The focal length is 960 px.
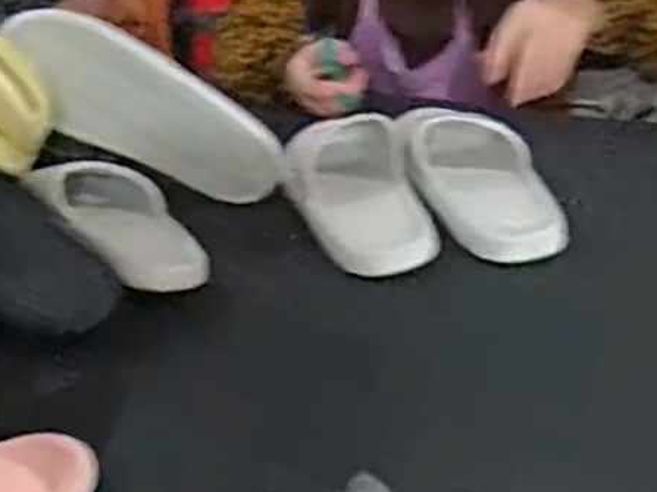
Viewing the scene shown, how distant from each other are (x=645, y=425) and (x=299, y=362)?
266 mm

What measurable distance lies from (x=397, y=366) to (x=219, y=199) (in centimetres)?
28.3

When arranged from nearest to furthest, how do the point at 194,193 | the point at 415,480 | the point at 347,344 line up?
the point at 415,480 → the point at 347,344 → the point at 194,193

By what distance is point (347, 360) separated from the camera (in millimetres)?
763

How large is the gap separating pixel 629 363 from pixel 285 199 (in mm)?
377

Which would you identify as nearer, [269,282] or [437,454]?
[437,454]

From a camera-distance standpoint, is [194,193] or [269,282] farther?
[194,193]

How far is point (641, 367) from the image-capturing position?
73.2cm

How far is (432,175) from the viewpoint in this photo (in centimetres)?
93.3

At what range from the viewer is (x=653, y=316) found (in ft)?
2.480

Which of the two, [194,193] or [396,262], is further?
[194,193]

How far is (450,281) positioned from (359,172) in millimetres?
168

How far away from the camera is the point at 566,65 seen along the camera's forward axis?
3.152 feet

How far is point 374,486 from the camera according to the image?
1.857ft

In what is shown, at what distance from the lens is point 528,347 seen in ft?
2.512

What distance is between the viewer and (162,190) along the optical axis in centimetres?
93.9

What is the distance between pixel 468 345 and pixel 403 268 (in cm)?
10.1

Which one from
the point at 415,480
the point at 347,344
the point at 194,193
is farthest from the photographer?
the point at 194,193

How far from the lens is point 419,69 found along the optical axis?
51.36 inches

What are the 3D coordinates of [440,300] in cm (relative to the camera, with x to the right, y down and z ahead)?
(9.5, 4.6, 81.6)

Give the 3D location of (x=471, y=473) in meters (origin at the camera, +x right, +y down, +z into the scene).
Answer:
(0.104, 0.166, 0.694)

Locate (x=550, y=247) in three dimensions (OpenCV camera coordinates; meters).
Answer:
(0.192, 0.002, 0.836)

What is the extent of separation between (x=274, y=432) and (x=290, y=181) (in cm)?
31.4
